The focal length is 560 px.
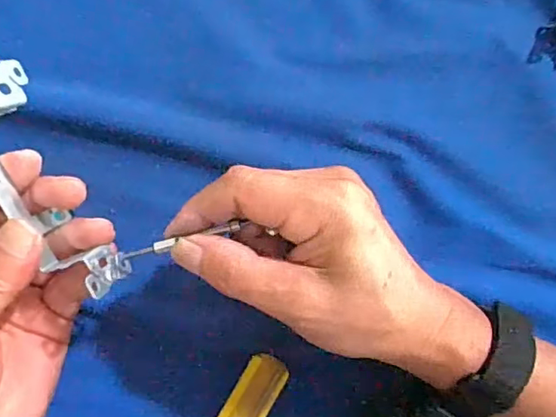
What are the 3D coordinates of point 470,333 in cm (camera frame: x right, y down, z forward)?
(9.1, 6.0, 25.7)

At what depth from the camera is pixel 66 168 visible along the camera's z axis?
334mm

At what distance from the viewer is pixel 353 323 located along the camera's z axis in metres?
0.24

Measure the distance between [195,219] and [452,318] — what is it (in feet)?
0.42

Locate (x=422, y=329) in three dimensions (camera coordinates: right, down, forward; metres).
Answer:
(0.066, 0.056, 0.250)

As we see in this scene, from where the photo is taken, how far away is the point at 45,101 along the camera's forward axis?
0.33 metres

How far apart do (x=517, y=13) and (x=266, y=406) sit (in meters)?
0.28

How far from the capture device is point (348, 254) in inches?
9.05

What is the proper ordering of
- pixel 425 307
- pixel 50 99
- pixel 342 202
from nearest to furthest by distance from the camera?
pixel 342 202, pixel 425 307, pixel 50 99

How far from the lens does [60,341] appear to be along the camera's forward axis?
284mm

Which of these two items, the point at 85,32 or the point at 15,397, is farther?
the point at 85,32

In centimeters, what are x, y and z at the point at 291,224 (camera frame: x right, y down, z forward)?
(0.6, 0.7, 23.0)

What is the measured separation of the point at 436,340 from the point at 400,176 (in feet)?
0.38

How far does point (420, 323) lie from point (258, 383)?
97mm

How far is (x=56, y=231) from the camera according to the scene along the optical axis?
26.8cm

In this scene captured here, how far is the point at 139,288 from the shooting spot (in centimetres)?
31.2

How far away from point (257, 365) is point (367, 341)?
0.256ft

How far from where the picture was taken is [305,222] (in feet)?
0.75

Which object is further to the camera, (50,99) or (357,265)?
(50,99)

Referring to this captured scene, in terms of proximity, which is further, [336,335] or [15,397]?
[15,397]

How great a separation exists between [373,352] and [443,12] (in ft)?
0.72

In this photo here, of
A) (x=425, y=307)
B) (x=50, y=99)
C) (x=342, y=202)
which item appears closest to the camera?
(x=342, y=202)

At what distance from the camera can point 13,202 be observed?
0.26 meters
